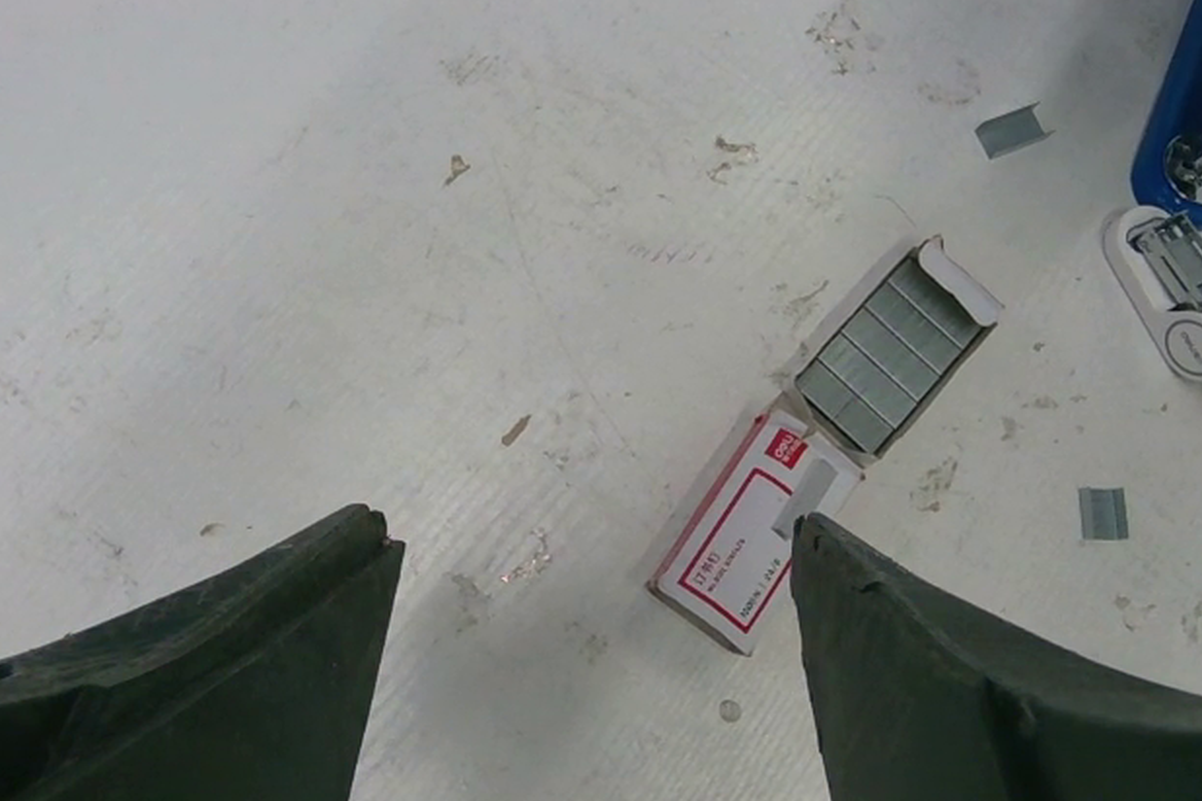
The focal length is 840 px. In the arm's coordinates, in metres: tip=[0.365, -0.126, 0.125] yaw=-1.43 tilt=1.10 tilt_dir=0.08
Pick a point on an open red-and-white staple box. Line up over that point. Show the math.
Open red-and-white staple box: pixel (761, 549)
Spot straight below the gripper: (558, 562)
Error right in the picture ≈ 0.058 m
Error up in the picture ≈ 0.004 m
Picture right, in the arm's axes = (cos(yaw), sin(yaw)) = (cos(-1.43), sin(-1.43)) = (0.140, -0.990)
Picture up, in the arm's axes = (-sin(yaw), cos(yaw)) = (0.990, 0.140)
Move = error right × picture right + error up × picture up = 0.058 × (0.140, -0.990) + 0.004 × (0.990, 0.140) = (0.012, -0.057) m
New position = tip + move = (0.365, -0.126) + (0.012, -0.057) = (0.377, -0.183) m
Length of the move = √(0.012² + (-0.057)²) = 0.058 m
Lined up to begin with (within 0.02 m)? 0.058 ≥ 0.02, so no
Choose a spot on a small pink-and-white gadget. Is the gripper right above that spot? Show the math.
Small pink-and-white gadget: pixel (1187, 313)
Spot straight below the gripper: (558, 562)
Error right in the picture ≈ 0.213 m
Error up in the picture ≈ 0.086 m
Picture right, in the arm's axes = (cos(yaw), sin(yaw)) = (cos(-1.43), sin(-1.43)) = (0.140, -0.990)
Picture up, in the arm's axes = (-sin(yaw), cos(yaw)) = (0.990, 0.140)
Move = error right × picture right + error up × picture up = 0.213 × (0.140, -0.990) + 0.086 × (0.990, 0.140) = (0.115, -0.199) m
New position = tip + move = (0.365, -0.126) + (0.115, -0.199) = (0.480, -0.325) m
Length of the move = √(0.115² + (-0.199)²) = 0.230 m
Lined up (within 0.02 m)? 0.230 ≥ 0.02, so no
